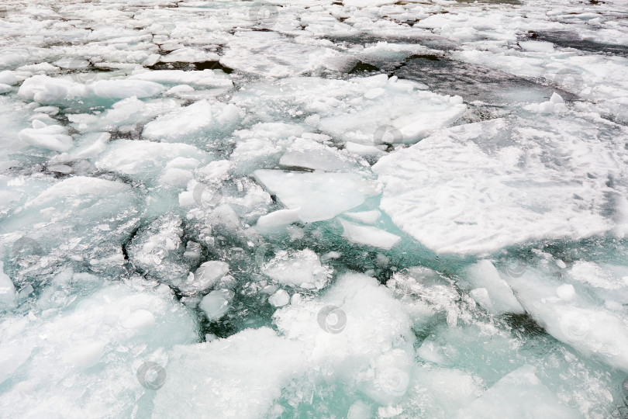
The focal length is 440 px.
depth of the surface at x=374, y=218 3.96 m
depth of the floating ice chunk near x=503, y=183 4.30 m
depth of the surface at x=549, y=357 2.97 m
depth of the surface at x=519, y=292 3.32 m
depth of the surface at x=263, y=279 3.40 m
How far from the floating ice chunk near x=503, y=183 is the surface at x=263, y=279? 2.57 m
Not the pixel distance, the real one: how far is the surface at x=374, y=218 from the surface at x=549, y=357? 1.71 m
